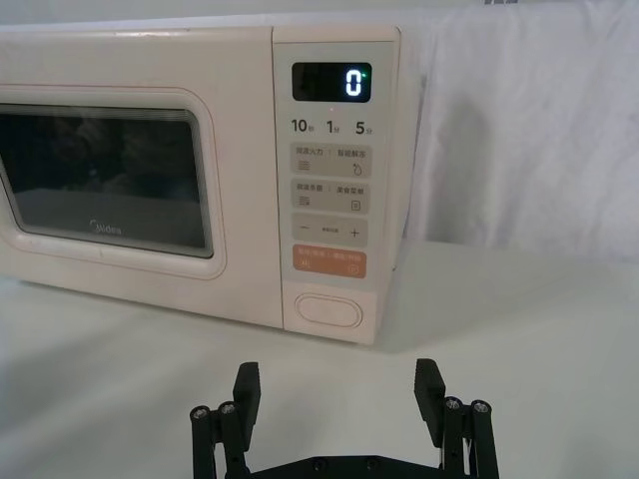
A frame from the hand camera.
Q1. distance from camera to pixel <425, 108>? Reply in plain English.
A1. Pixel <425, 108> sits 56.7 cm from the camera.

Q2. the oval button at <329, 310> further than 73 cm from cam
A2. No.

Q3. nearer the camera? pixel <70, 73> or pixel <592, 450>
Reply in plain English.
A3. Of the two, pixel <70, 73> and pixel <592, 450>, the one nearest the camera is pixel <592, 450>.

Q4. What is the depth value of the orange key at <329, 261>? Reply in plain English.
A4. In camera coordinates, the orange key at <329, 261> has a depth of 30.8 cm.

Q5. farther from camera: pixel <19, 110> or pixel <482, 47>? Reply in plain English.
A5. Between pixel <19, 110> and pixel <482, 47>, the greater distance from the camera belongs to pixel <482, 47>.

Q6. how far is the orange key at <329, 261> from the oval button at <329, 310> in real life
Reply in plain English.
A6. distance from the oval button at <329, 310> to the orange key at <329, 261> is roughly 4.6 cm

